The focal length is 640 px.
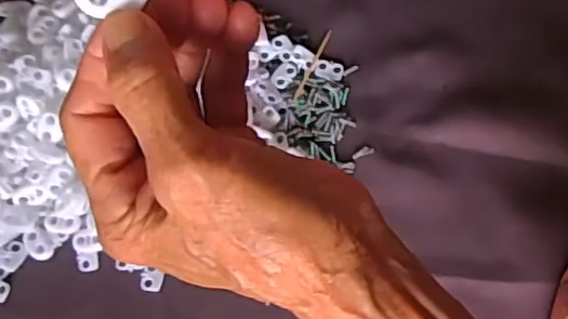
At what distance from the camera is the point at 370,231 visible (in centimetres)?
21.6

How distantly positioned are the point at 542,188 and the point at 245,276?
0.861 ft

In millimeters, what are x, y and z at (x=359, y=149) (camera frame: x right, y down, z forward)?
(50, -6, 417)

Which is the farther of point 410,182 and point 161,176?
point 410,182

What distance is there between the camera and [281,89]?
43.6cm

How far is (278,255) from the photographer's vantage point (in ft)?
0.631

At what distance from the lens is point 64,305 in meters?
0.404

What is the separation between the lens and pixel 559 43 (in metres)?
0.424

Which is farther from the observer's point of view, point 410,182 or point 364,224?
point 410,182

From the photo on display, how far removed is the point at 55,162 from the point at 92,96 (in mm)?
218

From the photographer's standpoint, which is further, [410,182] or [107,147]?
[410,182]

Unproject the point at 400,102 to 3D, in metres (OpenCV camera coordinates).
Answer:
(0.079, -0.038, 0.427)

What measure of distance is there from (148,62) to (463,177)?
0.262 m

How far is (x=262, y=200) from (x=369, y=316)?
0.171ft

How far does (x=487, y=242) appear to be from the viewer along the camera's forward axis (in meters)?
0.387

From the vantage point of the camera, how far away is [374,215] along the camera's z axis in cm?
22.1

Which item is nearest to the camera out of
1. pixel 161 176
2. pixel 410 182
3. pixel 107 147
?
pixel 161 176

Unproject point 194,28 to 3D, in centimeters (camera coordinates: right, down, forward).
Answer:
(-2.8, -4.3, 22.8)

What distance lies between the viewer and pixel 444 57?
0.434 m

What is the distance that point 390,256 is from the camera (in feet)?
0.715

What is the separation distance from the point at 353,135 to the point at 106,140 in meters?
0.231

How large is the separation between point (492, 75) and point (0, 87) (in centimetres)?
30.9

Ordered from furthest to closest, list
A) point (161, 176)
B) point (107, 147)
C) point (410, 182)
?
point (410, 182) > point (107, 147) > point (161, 176)
